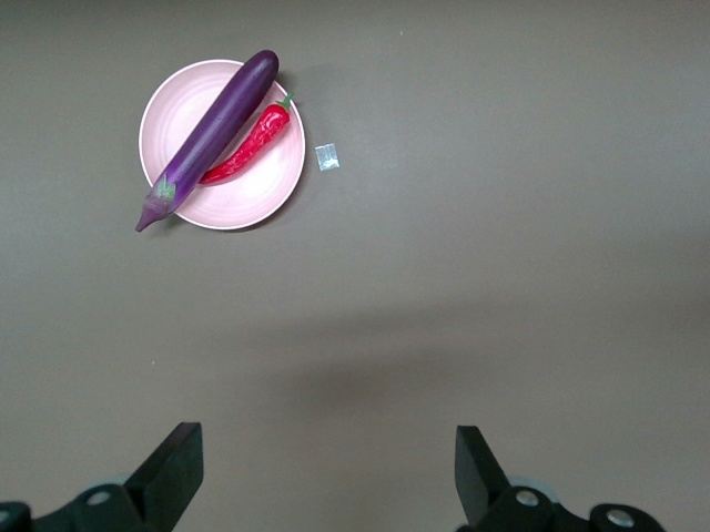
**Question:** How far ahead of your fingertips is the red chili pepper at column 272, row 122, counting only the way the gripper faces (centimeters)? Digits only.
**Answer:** 35.2

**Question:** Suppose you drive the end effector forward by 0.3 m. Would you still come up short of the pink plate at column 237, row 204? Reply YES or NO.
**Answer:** YES.

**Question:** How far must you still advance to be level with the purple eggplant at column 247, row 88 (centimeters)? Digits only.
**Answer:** 33.3

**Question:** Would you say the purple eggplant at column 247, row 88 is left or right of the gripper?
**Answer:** left

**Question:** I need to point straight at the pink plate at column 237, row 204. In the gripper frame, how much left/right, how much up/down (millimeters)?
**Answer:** left 139 and up 112

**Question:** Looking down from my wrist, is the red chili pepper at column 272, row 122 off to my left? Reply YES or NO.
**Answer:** YES.

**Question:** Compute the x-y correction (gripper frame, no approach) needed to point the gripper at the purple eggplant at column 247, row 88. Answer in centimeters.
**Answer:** left 11.3 and up 23.7

